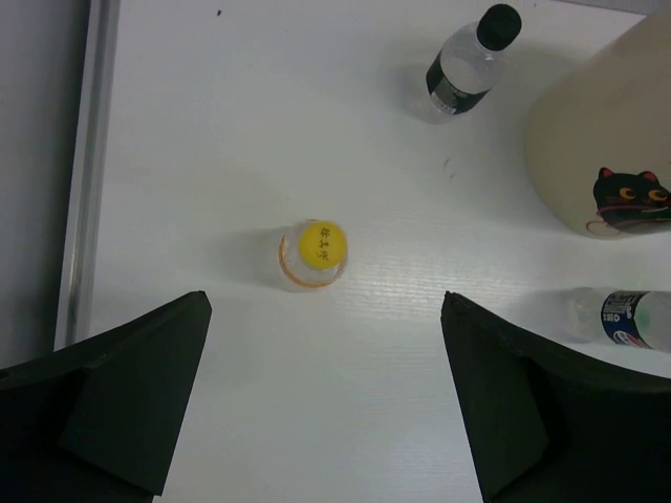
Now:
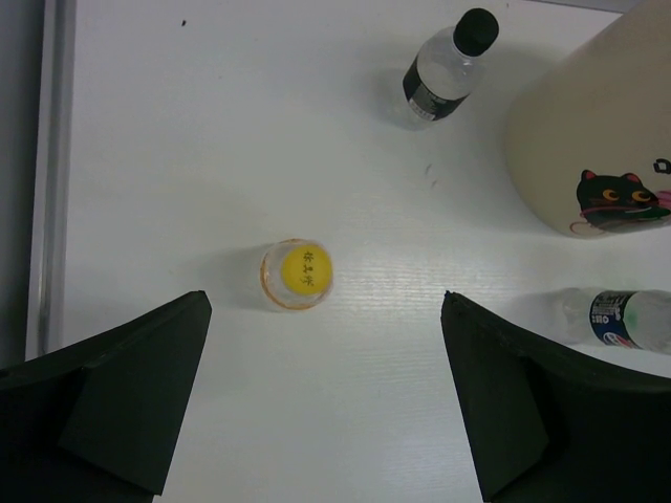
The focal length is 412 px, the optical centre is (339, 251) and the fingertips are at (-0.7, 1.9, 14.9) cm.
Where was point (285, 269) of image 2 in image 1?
[303, 245]
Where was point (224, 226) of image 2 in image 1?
[246, 208]
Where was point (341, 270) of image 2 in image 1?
[356, 256]
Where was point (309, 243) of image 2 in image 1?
[326, 222]
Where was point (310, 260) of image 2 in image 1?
[327, 236]
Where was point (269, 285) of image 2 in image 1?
[287, 261]
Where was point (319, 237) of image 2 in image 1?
[335, 219]
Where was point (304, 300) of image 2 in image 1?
[319, 276]
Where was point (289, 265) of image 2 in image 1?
[307, 240]
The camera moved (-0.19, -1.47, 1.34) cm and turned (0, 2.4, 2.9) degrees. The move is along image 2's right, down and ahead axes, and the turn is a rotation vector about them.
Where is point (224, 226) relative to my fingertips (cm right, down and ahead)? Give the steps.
Same point in image 1: (246, 208)
Lens distortion: small, but the point shifts too little to triangulate reliably
Depth ≈ 39.1 cm
Right of the camera = (x - centre x) * depth / focal length = (224 - 339) * 39.1 / 412 = -10.9 cm
Down from the camera = (y - centre y) * depth / focal length = (226 - 251) * 39.1 / 412 = -2.4 cm
Offset = (right, down, depth) - fingertips = (-10.9, -2.4, 39.1) - (-0.7, 1.9, 14.9) = (-10.2, -4.3, 24.2) cm
Between the fingers? no
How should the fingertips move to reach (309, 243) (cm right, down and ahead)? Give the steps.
Same point in image 1: (326, 222)
Lens distortion: small
With the camera's turn undone = (326, 222) rotated by (0, -2.4, -2.9) degrees = (307, 223)
Shift in y = 223 - 243 = -20 px
Pixels from centre = 223 - 251 = -28 px
Depth = (focal length * move down - pixels from centre * move ahead) / shift = (412 * (-1.47) - (-28) * 1.34) / (-20) = (-605.64 - (-37.52)) / (-20) = -568.12 / (-20) = 28.4 cm
Right of the camera = (x - centre x) * depth / focal length = (309 - 339) * 28.4 / 412 = -2.1 cm
Down from the camera = (y - centre y) * depth / focal length = (243 - 251) * 28.4 / 412 = -0.6 cm
Offset = (right, down, depth) - fingertips = (-2.1, -0.6, 28.4) - (-0.7, 1.9, 14.9) = (-1.4, -2.5, 13.5) cm
Between the fingers? no
